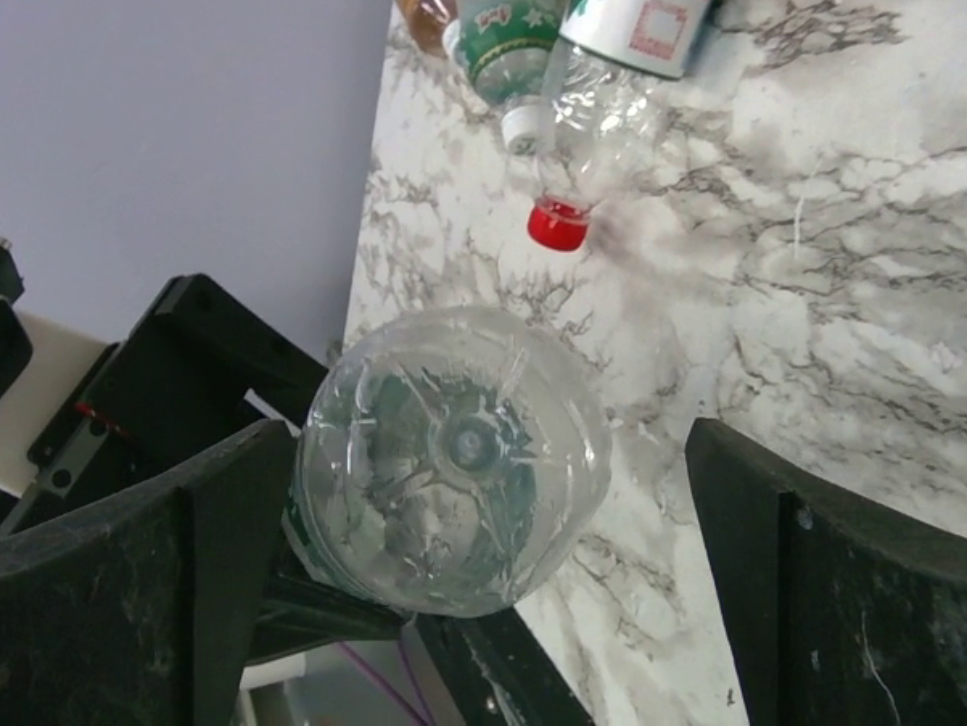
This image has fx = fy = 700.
Does the red cap @ column 555, row 226 fail to be nearer the camera than the bottle @ column 452, row 475? yes
Is it correct to say that the red cap @ column 555, row 226 sits farther from the camera than the bottle @ column 452, row 475? yes
